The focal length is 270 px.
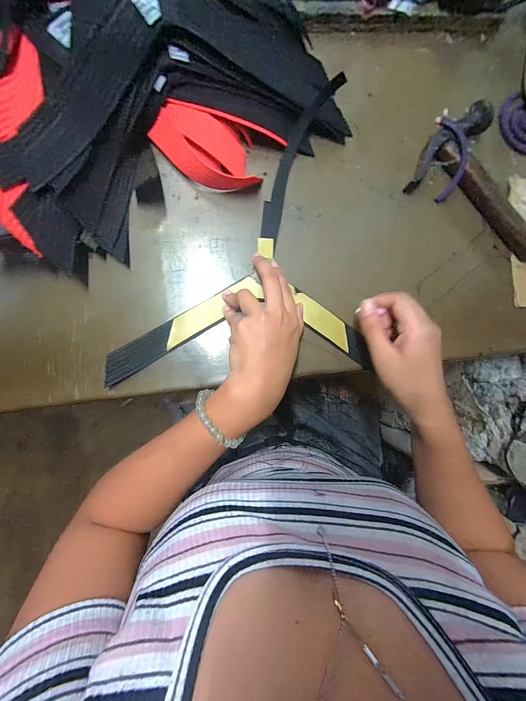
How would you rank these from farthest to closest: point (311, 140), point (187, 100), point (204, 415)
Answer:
point (311, 140)
point (187, 100)
point (204, 415)

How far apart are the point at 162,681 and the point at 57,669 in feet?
0.243

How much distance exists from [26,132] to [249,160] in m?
0.214

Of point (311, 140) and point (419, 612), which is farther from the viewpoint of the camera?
point (311, 140)

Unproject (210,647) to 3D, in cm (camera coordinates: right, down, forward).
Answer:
(-2.7, 15.6, 14.4)

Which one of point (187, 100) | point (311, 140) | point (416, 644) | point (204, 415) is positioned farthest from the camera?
point (311, 140)

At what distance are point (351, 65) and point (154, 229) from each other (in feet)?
1.001

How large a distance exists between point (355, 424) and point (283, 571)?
0.315 meters

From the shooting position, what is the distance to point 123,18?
23.9cm

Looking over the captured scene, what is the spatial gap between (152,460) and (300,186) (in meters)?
0.341

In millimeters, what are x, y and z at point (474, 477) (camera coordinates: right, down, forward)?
(221, 133, 285)

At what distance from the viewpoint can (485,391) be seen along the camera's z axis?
46.0 centimetres

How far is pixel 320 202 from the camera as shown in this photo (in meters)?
0.324

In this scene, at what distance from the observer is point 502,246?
336 millimetres

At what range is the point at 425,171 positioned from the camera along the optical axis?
32.7 centimetres

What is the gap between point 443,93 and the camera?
336 millimetres

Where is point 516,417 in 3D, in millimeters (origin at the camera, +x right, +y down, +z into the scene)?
(381, 101, 411)

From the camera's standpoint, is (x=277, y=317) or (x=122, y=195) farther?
(x=122, y=195)

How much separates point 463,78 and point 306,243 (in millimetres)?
291

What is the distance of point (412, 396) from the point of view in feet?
0.818

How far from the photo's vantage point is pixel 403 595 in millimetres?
167

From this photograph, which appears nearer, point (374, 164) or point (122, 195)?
point (122, 195)

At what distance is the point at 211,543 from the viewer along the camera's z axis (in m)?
0.191
